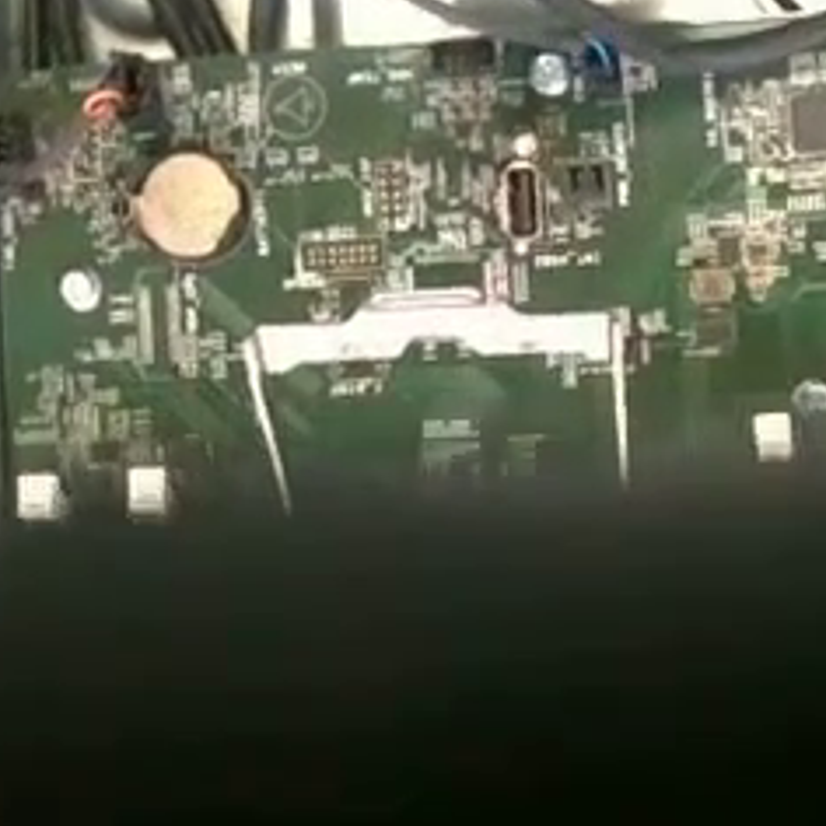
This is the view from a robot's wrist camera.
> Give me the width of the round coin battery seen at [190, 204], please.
22 mm, roughly.
